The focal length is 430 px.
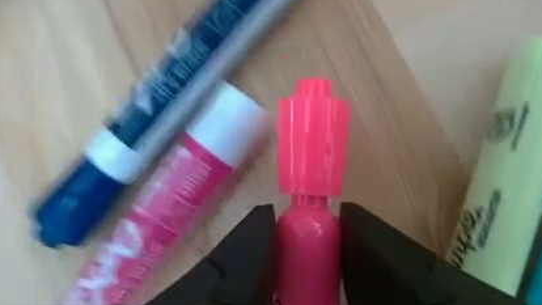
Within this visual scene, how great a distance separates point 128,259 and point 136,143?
0.03 m

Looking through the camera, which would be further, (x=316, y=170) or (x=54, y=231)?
(x=54, y=231)

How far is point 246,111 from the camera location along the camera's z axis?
11.5cm

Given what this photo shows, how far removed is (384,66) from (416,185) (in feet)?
0.12

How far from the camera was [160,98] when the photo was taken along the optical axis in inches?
4.68

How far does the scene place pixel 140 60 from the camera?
14.0 centimetres

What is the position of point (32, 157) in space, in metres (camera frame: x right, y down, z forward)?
(-0.080, 0.002, 0.141)

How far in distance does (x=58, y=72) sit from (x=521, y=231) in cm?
14.7

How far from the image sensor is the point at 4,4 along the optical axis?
0.496ft

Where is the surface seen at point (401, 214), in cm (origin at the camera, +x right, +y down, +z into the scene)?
(3.7, 1.8, 12.1)

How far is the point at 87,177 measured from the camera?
12.0 centimetres

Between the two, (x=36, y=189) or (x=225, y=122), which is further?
(x=36, y=189)

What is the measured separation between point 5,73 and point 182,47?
73 mm

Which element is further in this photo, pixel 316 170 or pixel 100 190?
pixel 100 190

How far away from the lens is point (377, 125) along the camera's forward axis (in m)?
0.12

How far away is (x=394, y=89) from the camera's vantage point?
0.413 feet

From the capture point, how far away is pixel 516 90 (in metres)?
0.11
